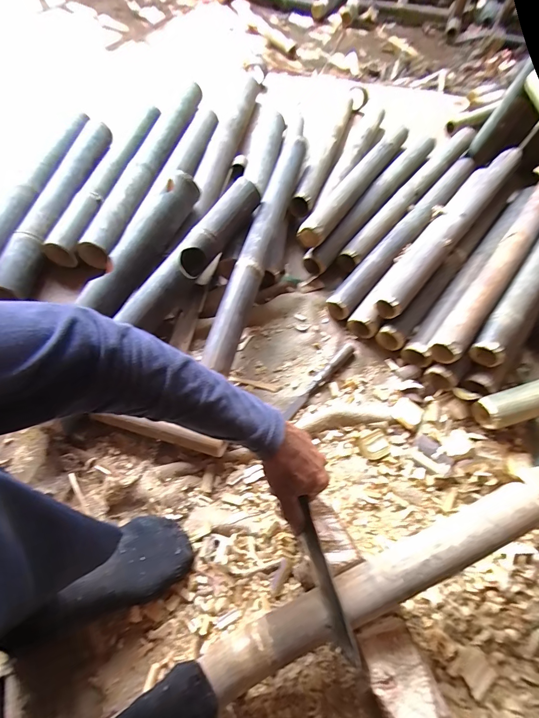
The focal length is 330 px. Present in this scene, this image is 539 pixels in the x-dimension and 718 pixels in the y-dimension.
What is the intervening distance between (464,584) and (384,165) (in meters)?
0.932

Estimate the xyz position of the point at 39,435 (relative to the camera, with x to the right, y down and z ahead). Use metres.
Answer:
(-0.404, 0.133, 0.584)

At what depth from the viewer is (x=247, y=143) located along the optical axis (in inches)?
40.21

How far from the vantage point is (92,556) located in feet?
1.084

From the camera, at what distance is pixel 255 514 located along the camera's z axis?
53.1 cm

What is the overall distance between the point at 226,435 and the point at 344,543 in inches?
9.89

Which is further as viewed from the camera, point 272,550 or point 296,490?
point 272,550

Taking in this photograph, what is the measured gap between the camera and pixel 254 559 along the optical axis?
19.73 inches

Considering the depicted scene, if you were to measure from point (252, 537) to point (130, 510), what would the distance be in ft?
0.649

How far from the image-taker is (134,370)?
310mm

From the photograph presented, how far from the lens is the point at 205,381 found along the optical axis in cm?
35.8

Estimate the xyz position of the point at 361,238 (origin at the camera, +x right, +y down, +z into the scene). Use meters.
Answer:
(0.211, -0.275, 0.762)

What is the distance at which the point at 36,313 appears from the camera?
271 millimetres

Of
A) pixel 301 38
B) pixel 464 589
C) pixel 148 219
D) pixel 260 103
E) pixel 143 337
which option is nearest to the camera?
pixel 143 337

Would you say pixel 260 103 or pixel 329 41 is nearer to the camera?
pixel 260 103

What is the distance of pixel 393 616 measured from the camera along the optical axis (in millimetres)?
425

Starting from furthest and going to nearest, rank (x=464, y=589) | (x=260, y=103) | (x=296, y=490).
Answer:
1. (x=260, y=103)
2. (x=464, y=589)
3. (x=296, y=490)

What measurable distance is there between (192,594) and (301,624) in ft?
0.560

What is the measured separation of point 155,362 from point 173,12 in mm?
1692

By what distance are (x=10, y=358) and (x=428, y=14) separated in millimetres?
2763

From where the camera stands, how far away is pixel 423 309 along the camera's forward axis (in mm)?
675

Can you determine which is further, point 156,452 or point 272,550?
point 156,452

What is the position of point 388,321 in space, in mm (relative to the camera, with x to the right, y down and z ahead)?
(229, -73, 638)
